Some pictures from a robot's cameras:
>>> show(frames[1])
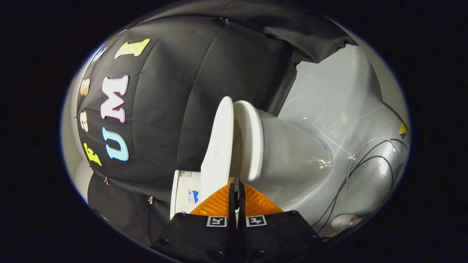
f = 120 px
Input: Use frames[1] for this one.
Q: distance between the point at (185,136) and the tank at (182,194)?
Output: 422 mm.
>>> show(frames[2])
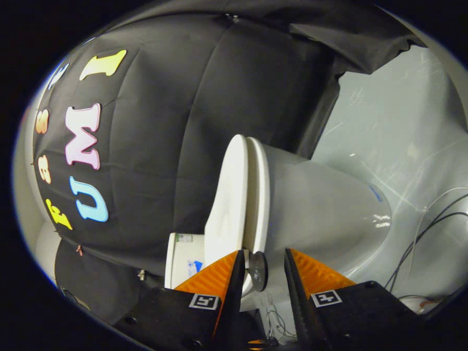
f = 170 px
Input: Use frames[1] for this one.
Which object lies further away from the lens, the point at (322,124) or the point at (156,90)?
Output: The point at (156,90).
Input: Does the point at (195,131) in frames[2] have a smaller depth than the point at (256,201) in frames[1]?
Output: No.
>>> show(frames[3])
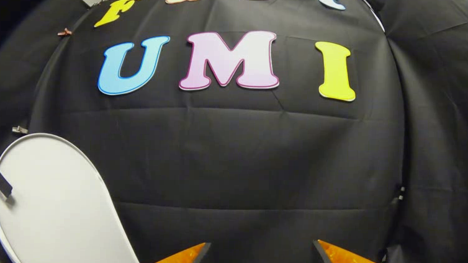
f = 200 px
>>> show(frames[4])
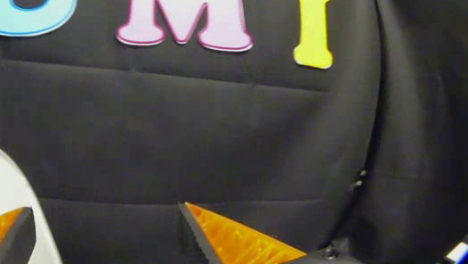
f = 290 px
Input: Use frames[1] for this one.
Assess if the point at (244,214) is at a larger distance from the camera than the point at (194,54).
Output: No.
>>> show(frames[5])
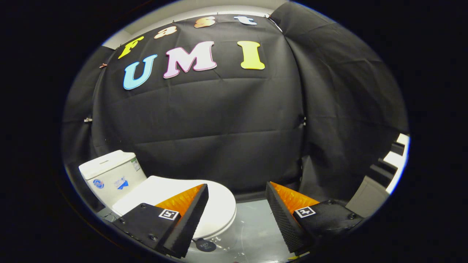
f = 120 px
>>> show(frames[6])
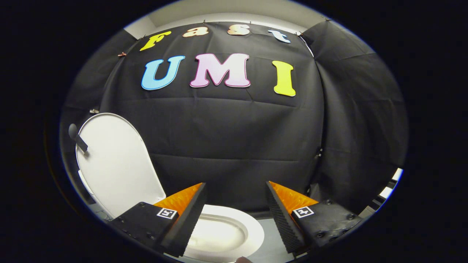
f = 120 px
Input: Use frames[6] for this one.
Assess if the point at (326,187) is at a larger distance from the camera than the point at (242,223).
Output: Yes.
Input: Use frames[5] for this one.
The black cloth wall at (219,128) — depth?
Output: 702 mm.
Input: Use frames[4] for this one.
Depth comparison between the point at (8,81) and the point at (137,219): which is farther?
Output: The point at (137,219).
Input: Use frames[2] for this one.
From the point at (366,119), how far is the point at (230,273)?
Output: 653 mm.
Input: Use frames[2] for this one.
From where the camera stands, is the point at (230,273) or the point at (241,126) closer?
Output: The point at (230,273).
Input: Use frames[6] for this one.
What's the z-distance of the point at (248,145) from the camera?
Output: 680 mm.
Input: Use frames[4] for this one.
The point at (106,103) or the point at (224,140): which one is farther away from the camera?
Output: The point at (224,140).
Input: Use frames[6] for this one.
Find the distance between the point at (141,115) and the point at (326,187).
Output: 1412 mm.
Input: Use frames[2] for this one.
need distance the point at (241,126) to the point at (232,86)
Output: 200 mm.
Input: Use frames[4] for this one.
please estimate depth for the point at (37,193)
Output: 593 mm.
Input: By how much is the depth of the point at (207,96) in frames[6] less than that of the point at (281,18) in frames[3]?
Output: 157 mm.
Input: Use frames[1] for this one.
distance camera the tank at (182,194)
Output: 432 mm.
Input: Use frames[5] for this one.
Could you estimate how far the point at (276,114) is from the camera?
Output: 742 mm.
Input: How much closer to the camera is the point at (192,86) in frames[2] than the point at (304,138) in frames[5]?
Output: 236 mm.
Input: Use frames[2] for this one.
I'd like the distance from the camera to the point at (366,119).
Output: 437 mm.
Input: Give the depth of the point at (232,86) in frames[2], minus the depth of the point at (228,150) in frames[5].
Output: -138 mm.
